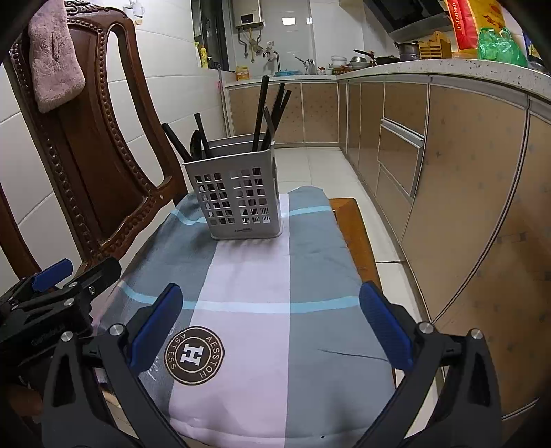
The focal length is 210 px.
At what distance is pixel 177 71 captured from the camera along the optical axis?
3.273 feet

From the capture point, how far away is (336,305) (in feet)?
0.78

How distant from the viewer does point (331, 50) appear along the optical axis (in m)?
1.65

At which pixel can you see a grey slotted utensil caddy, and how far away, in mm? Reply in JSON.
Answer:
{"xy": [238, 196], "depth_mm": 333}

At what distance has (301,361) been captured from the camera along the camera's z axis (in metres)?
0.19

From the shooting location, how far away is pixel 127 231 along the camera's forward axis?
0.30 meters

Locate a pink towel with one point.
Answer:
(52, 59)

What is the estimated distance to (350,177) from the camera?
1516mm

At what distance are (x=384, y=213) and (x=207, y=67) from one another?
1772 millimetres

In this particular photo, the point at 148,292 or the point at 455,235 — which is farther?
the point at 455,235

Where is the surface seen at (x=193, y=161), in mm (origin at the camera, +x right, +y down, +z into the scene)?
(-122, -96, 301)

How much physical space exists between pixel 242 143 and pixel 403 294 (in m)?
0.77

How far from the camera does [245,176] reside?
0.31m

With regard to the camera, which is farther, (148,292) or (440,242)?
(440,242)

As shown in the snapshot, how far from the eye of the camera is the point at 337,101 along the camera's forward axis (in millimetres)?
1844

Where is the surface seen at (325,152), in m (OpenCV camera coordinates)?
(0.532, -0.729, 2.033)

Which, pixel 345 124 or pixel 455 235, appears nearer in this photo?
pixel 455 235

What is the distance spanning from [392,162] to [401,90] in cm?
33.8

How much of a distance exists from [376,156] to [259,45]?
214.5cm
